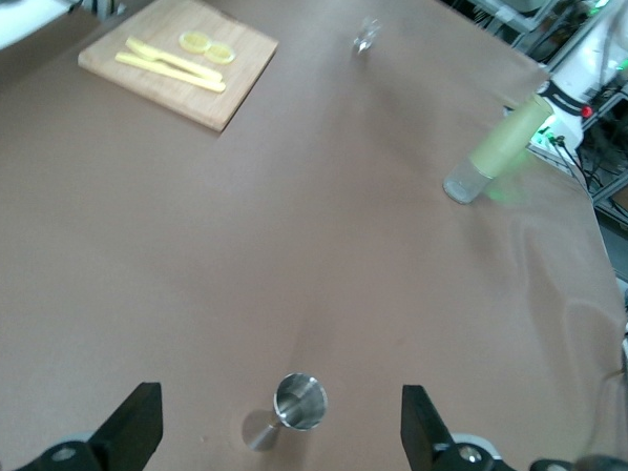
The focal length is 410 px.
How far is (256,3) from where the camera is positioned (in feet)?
3.222

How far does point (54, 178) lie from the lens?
1.642ft

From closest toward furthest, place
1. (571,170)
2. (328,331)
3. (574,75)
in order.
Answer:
1. (328,331)
2. (574,75)
3. (571,170)

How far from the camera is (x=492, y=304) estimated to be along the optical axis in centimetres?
69.4

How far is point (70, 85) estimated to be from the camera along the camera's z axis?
1.954ft

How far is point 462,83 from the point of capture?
1.203 m

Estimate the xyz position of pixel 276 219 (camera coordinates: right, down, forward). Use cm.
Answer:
(-5.6, -2.4, 60.9)

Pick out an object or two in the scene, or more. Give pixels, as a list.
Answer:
- jigger (297, 407)

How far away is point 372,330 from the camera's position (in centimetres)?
56.2

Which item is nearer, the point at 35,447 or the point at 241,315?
the point at 35,447

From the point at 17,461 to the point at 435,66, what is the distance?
4.106 ft

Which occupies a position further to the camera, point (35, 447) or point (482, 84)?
point (482, 84)

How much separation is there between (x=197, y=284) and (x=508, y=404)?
0.469m

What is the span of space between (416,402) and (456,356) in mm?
511

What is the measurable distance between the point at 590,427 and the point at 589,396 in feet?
0.181

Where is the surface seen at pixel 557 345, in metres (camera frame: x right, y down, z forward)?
(0.419, 0.190, 0.700)

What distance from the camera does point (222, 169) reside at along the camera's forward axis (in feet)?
2.039

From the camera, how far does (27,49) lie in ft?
1.978
